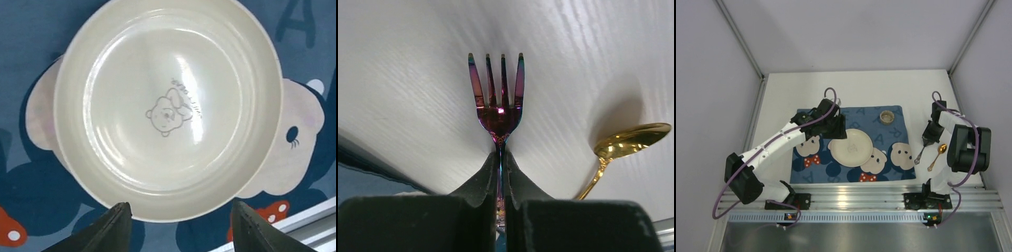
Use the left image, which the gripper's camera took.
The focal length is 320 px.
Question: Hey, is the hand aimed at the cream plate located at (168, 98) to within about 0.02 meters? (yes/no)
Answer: no

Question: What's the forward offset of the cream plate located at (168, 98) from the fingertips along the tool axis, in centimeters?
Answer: approx. 14.5 centimeters

